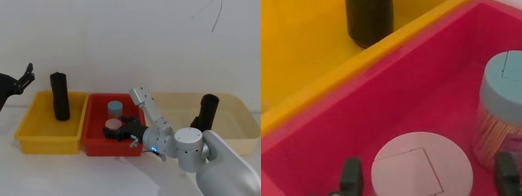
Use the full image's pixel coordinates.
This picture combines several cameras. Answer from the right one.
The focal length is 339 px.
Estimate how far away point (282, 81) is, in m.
0.314
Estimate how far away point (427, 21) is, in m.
0.271
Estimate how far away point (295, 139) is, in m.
0.197
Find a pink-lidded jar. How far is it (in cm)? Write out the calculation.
Position in the image: (421, 175)
Opposite edges: (373, 185), (472, 181)
Size in the image = √((472 - 373)² + (185 - 181)²) = 99 px
Real size ≈ 4.6 cm
Distance = focal length × real size / size in the image = 339 × 4.6 / 99 = 15.8 cm
